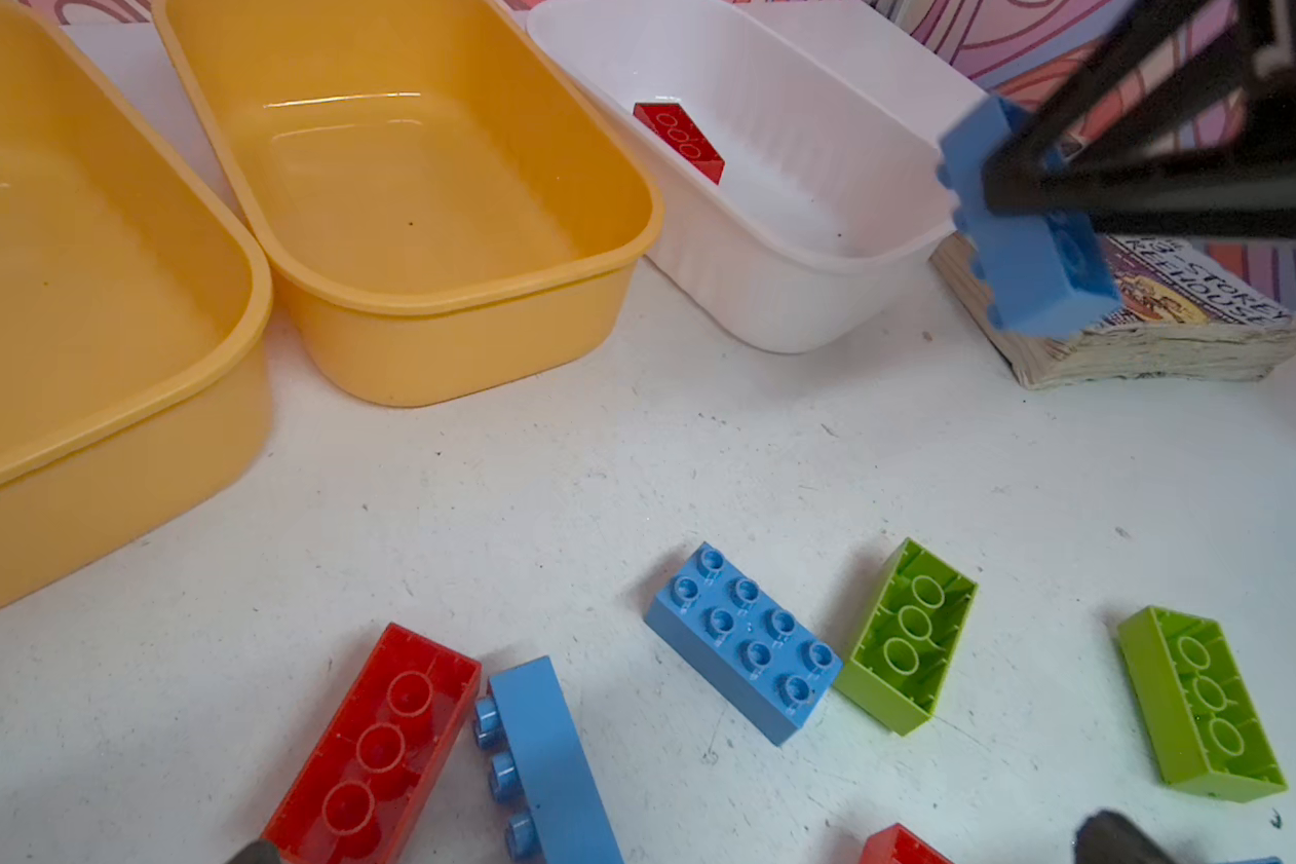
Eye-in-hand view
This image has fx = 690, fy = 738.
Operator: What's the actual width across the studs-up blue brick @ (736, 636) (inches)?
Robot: 1.4
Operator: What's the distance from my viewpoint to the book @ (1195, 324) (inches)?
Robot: 15.2
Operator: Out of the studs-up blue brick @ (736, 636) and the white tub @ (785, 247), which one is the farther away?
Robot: white tub
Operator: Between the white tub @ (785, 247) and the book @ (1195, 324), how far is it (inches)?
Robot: 10.4
